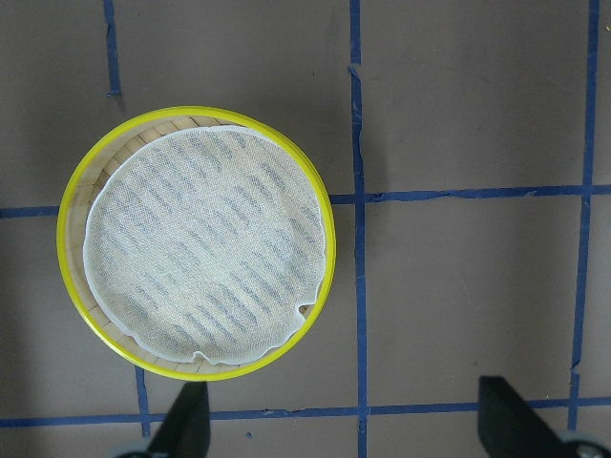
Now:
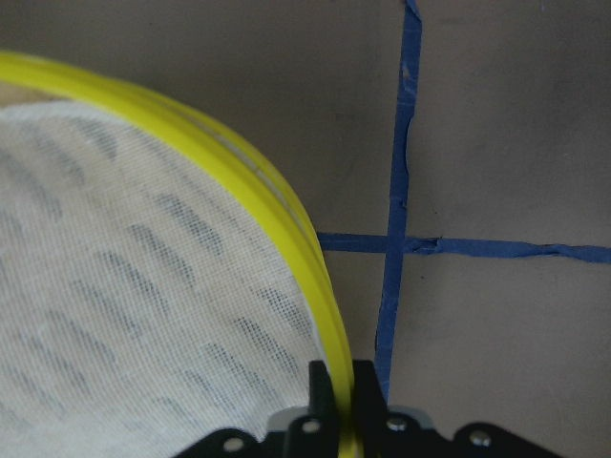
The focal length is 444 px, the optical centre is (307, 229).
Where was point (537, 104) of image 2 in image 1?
[427, 116]
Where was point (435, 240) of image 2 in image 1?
[381, 194]
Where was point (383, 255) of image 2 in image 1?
[353, 204]
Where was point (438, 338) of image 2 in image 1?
[389, 248]
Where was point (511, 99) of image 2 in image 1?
[412, 115]
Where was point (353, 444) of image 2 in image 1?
moved
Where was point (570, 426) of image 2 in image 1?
[472, 294]
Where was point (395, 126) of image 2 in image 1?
[352, 135]
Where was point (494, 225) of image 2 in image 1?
[411, 183]
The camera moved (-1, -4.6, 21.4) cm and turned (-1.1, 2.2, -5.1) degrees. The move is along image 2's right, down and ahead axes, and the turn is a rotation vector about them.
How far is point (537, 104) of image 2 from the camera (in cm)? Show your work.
In image 1: (427, 116)
Lens distortion: small
Corrected for the turn = (427, 116) rotated by (1.1, -2.2, 5.1) degrees = (419, 118)
Shift in x = 419 - 537 = -118 px
Pixels from centre = 419 - 307 = 112 px
Depth = (focal length * move right - pixels from centre * move ahead) / shift = (444 * (-1) - 112 * 21.4) / (-118) = (-444 - 2396.8) / (-118) = -2840.8 / (-118) = 24.1 cm
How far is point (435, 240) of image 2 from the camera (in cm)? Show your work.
In image 1: (381, 194)
Lens distortion: small
Corrected for the turn = (381, 194) rotated by (1.1, -2.2, 5.1) degrees = (367, 192)
Shift in x = 367 - 435 = -68 px
Pixels from centre = 367 - 307 = 60 px
Depth = (focal length * move right - pixels from centre * move ahead) / shift = (444 * (-1) - 60 * 21.4) / (-68) = (-444 - 1284) / (-68) = -1728 / (-68) = 25.4 cm
